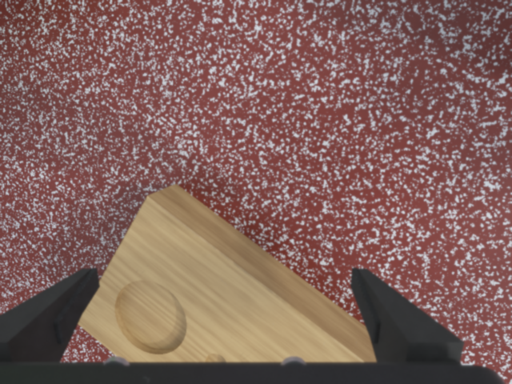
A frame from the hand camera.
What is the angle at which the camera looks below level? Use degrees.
69

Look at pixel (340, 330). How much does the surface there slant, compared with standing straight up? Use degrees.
0

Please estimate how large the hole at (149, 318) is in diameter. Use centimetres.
3.3

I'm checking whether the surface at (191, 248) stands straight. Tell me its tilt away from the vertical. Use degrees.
90

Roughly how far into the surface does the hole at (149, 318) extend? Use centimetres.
0.4

